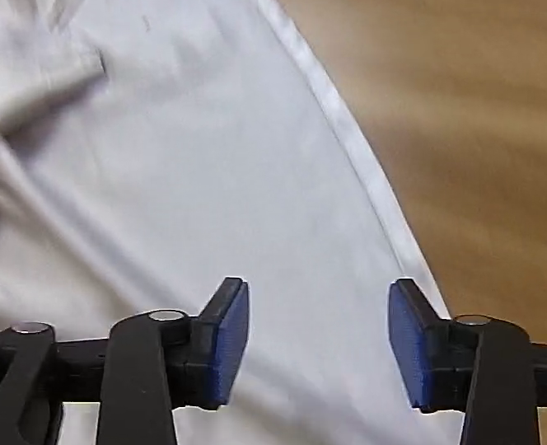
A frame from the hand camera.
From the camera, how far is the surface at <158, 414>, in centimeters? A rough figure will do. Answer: 7
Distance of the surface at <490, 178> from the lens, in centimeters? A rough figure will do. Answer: 24
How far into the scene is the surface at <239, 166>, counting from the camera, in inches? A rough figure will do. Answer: 10
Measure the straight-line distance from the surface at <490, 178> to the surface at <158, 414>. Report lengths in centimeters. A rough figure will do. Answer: 20
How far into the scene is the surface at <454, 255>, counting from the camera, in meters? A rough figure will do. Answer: 0.23
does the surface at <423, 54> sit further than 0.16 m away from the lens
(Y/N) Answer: Y
